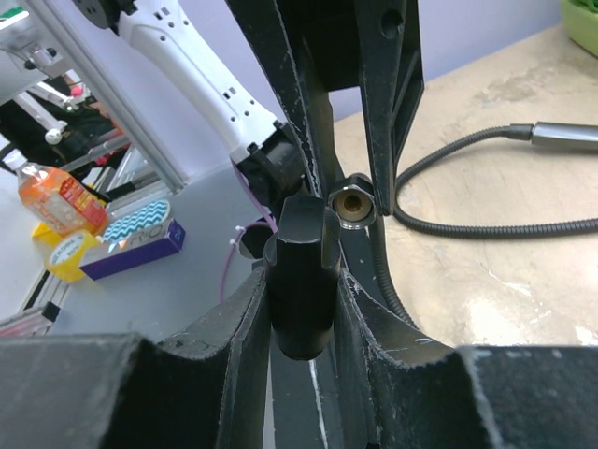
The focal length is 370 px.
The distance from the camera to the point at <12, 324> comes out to 619 millimeters.
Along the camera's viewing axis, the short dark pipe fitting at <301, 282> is 114 millimeters out.
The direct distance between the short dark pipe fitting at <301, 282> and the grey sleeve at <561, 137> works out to 462 millimeters.
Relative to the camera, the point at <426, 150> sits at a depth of 563 millimeters.
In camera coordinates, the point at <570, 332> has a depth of 315 millimeters.
